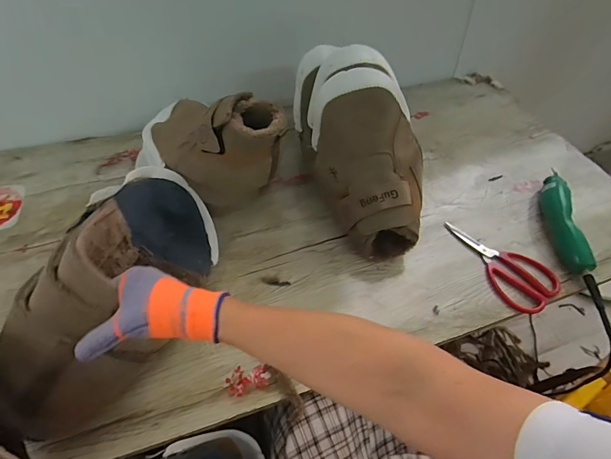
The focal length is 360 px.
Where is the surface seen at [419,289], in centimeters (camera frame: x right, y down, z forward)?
(17.6, 9.2, 56.1)

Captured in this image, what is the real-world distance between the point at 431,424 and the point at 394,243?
34.3 cm

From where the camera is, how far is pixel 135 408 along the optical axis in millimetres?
434

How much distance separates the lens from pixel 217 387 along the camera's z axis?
17.87 inches

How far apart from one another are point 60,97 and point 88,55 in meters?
0.100

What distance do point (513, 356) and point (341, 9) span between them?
103.1cm

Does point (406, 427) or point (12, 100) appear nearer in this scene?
point (406, 427)

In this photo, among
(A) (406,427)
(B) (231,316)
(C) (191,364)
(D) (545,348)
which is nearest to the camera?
(A) (406,427)

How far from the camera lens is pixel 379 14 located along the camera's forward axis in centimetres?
92.0

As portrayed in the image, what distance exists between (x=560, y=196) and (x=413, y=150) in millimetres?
293

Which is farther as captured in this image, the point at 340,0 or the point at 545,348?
the point at 545,348

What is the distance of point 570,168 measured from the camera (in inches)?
30.73

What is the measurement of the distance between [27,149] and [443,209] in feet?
2.665

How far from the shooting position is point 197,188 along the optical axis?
56.8cm

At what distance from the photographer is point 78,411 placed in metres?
0.383

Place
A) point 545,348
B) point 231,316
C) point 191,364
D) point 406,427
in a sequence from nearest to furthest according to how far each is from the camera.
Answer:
point 406,427 → point 231,316 → point 191,364 → point 545,348

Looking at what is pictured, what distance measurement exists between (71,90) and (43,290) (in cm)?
54.9

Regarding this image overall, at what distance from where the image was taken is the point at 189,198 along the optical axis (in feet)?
1.771

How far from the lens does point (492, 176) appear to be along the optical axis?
727 millimetres

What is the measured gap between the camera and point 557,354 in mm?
1054

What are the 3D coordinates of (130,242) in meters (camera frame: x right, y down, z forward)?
(-0.213, 0.016, 0.442)

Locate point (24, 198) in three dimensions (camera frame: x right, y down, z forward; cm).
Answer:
(-48.9, -5.4, 63.4)

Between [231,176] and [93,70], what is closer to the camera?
[231,176]
